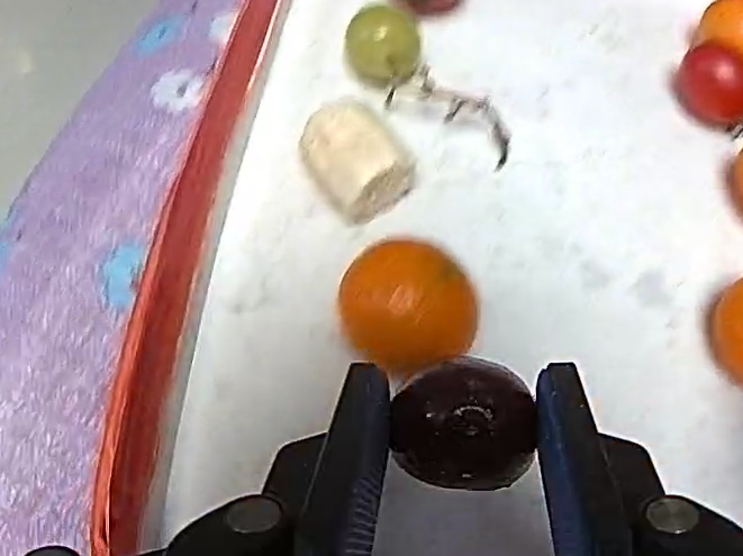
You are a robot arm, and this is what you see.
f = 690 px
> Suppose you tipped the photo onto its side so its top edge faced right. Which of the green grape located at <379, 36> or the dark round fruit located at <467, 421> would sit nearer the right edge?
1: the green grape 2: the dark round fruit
1: the green grape
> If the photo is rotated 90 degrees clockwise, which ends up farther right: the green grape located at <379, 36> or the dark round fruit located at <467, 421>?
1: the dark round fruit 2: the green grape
2: the green grape
